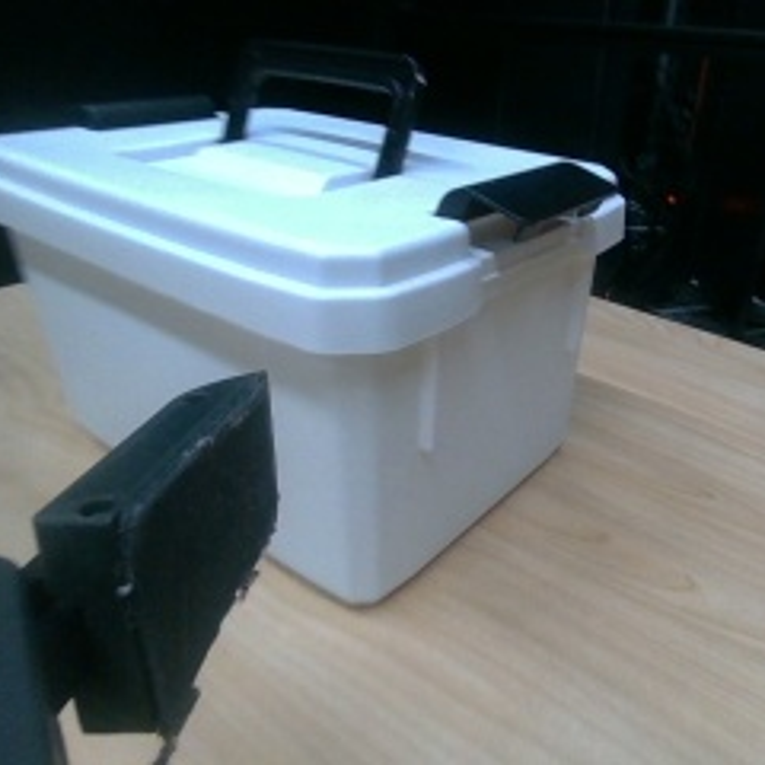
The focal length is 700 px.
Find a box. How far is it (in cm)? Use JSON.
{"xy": [285, 320], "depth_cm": 19.8}
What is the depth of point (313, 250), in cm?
18.9
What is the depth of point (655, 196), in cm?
190.1
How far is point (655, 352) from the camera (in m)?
0.484
